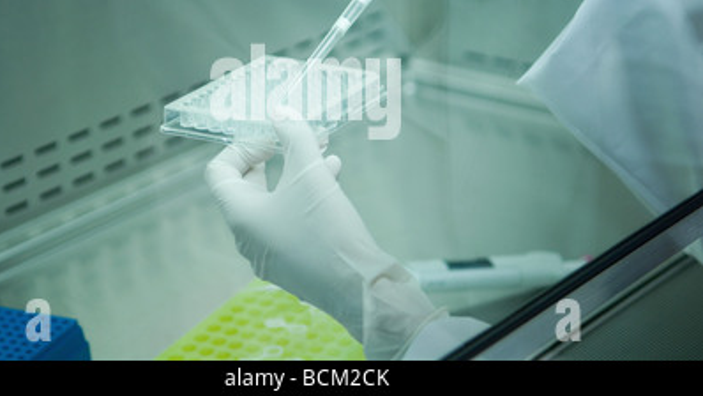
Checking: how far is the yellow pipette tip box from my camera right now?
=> 88.5 cm
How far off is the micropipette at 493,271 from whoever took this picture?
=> 89.4 cm
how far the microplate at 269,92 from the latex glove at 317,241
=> 12.4 cm
